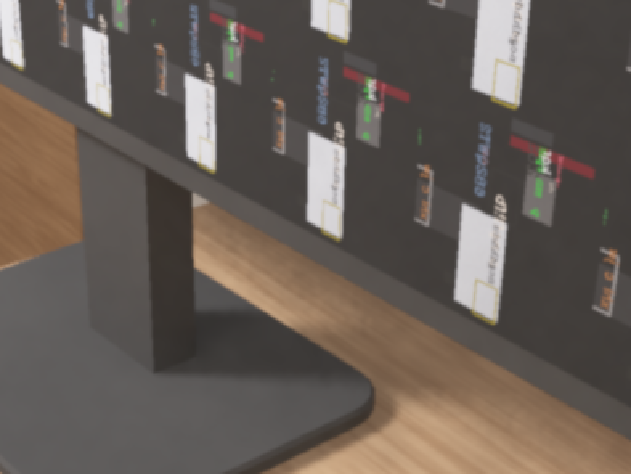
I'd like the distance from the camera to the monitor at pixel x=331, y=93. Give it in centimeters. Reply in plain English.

From the lens, the monitor at pixel x=331, y=93 is about 47.0 cm away.

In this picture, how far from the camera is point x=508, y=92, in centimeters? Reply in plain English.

The distance between the lens and point x=508, y=92 is 40.9 cm.

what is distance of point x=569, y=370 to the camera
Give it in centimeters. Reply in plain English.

In camera coordinates, point x=569, y=370 has a depth of 42.3 cm.

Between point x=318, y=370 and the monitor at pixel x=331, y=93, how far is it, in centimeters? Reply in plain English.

The real-world distance between the monitor at pixel x=331, y=93 and point x=318, y=370 is approximately 21.3 cm.

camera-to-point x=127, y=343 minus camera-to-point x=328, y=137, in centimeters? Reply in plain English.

The depth gap between point x=328, y=137 and the farther point x=127, y=343 is 17.8 cm.

